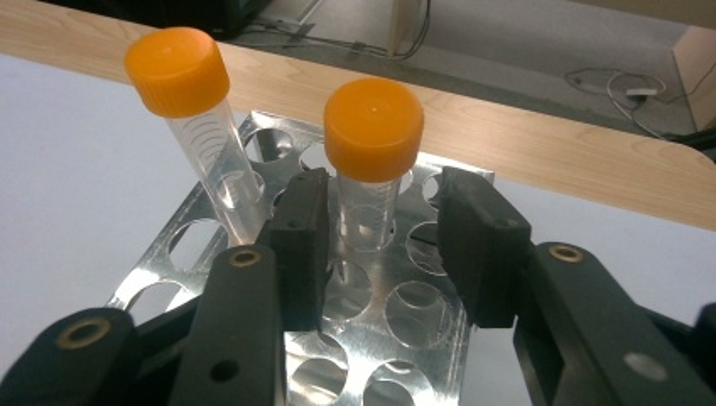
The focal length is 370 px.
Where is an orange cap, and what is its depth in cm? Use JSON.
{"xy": [174, 68], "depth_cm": 8.0}
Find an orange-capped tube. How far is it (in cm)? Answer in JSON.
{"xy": [374, 109], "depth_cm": 7.1}
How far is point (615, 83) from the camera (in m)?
1.486
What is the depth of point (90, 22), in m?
0.356
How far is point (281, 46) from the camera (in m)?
1.511
